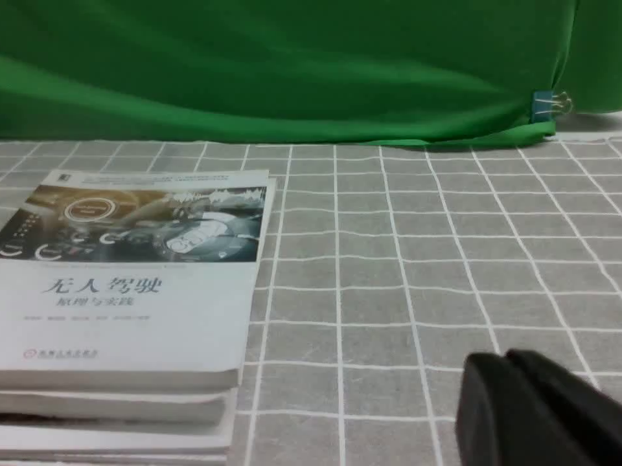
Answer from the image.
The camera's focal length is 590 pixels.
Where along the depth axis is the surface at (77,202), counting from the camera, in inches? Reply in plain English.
The surface at (77,202) has a depth from the camera of 18.1 in.

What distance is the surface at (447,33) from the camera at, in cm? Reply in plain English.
Relative to the camera, the surface at (447,33) sits at a depth of 59.9 cm.

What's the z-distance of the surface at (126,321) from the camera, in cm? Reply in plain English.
In this image, the depth of the surface at (126,321) is roughly 32.4 cm.

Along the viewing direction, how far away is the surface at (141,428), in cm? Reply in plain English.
In this image, the depth of the surface at (141,428) is roughly 29.3 cm.

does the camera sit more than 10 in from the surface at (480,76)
Yes

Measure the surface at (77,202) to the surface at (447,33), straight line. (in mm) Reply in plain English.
Measured in 3D, the distance from the surface at (77,202) to the surface at (447,33) is 391 mm.

